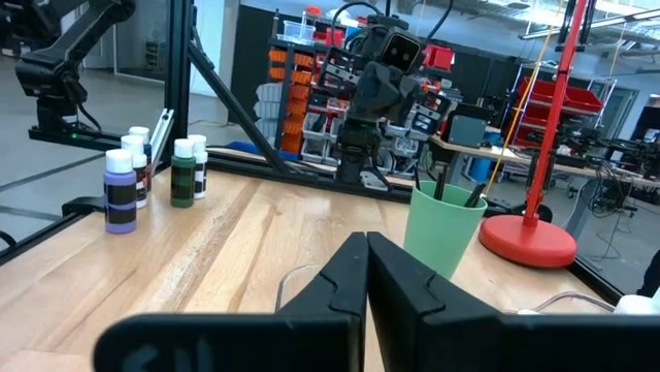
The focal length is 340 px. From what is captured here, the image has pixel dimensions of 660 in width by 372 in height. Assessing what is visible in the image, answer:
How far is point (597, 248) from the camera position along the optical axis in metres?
2.817

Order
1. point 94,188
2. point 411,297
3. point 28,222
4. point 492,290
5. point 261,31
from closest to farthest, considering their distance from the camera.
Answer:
point 411,297 < point 492,290 < point 28,222 < point 94,188 < point 261,31

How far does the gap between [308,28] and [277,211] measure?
92.51 inches

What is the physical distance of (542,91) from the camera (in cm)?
360.8

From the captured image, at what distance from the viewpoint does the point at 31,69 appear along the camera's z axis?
59.9 centimetres

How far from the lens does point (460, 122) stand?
2.107 meters

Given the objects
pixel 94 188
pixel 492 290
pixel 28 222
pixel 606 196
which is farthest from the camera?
pixel 606 196

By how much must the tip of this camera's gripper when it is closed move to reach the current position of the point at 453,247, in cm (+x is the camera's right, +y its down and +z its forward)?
(12.6, 4.9, 26.6)

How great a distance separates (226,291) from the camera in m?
0.345

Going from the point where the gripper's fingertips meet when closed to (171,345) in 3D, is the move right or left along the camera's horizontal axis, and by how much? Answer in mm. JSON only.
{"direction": "left", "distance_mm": 28}

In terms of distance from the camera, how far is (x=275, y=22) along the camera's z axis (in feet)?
10.607

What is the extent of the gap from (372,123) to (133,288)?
481 millimetres

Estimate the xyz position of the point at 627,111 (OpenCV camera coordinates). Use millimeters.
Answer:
(3887, -1002, 4362)

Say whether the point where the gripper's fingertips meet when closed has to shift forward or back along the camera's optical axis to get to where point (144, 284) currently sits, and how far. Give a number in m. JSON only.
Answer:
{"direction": "forward", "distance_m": 0.223}

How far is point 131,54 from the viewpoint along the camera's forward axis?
14.468ft

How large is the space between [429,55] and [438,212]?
1942mm

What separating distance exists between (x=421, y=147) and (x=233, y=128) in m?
2.162

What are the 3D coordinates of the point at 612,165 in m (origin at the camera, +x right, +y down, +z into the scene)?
(2.054, -0.159, 2.430)

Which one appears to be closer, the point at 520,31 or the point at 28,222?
the point at 28,222

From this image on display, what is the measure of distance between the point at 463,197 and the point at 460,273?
0.418 feet

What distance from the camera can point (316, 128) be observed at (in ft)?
7.693

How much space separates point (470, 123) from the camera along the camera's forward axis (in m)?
2.109

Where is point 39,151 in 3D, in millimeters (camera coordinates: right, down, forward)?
(-2341, -290, 2664)

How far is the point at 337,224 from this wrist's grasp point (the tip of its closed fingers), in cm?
43.5

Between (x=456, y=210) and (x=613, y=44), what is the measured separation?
18.391ft

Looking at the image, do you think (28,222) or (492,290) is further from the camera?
(28,222)

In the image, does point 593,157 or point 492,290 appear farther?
point 593,157
